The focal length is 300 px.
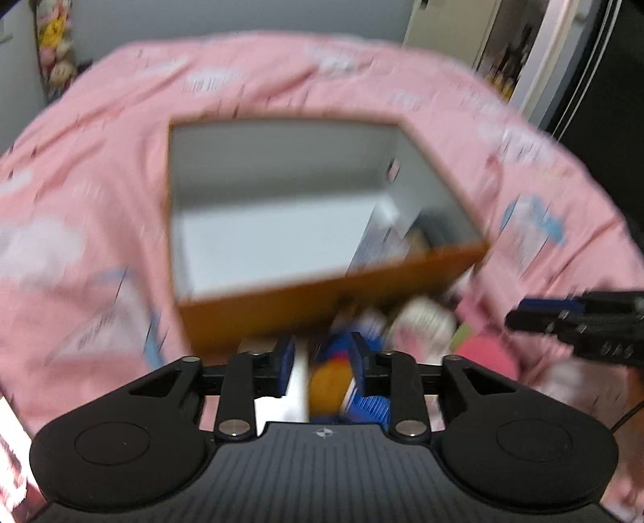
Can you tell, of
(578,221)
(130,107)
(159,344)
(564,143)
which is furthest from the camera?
(564,143)

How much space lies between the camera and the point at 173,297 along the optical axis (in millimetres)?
171

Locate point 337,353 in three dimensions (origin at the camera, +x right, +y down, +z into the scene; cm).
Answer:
(1.2, 7.3, 25.1)

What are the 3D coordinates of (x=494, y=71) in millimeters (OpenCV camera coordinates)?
(2545, -2904, 3185)

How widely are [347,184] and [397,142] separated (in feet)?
0.324

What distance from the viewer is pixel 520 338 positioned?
0.241 metres

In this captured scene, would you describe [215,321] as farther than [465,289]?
No

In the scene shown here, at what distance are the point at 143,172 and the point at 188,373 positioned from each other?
1.050 feet

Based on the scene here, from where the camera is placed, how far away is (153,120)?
397 millimetres

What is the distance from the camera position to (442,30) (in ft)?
5.437

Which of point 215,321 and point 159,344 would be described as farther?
point 159,344

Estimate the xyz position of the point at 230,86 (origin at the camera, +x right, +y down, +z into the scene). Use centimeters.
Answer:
(-18.7, -36.6, 50.4)

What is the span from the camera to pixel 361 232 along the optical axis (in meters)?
0.386

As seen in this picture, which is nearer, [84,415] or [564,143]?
[84,415]

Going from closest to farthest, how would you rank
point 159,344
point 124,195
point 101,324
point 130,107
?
point 101,324 → point 159,344 → point 124,195 → point 130,107

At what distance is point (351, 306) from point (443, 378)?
0.497 feet

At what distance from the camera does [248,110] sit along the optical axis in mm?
493

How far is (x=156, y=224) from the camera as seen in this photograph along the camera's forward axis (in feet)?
0.941

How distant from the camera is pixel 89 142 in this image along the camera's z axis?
315mm

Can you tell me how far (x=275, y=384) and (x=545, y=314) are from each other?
174mm

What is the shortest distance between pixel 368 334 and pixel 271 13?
6.898 feet

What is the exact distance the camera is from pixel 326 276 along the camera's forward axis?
0.204m

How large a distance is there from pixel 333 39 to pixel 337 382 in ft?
4.369
